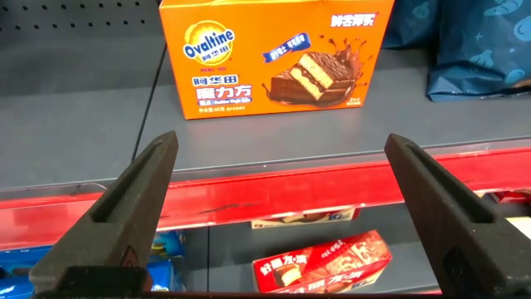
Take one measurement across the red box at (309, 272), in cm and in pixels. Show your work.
Physical size ≈ 24.8 cm
Edge pixels: (258, 286), (390, 252)
Apparent size = √((390 - 258)² + (286 - 252)²) = 136 px
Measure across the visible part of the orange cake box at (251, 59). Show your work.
Physical size ≈ 18.0 cm
Edge pixels: (171, 59), (376, 59)
Apparent size = 376 - 171 = 205 px
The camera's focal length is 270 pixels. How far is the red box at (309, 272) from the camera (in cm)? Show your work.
Depth = focal length × physical size / apparent size = 270 × 24.8 / 136 = 49.2 cm
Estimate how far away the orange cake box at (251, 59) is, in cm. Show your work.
Depth = focal length × physical size / apparent size = 270 × 18.0 / 205 = 23.7 cm
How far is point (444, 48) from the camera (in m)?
0.30
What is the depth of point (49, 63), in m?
0.35
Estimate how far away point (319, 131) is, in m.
0.25
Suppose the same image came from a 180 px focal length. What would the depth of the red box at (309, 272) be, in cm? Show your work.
Depth = focal length × physical size / apparent size = 180 × 24.8 / 136 = 32.8 cm
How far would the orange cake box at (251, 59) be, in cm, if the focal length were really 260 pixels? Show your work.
Depth = focal length × physical size / apparent size = 260 × 18.0 / 205 = 22.8 cm
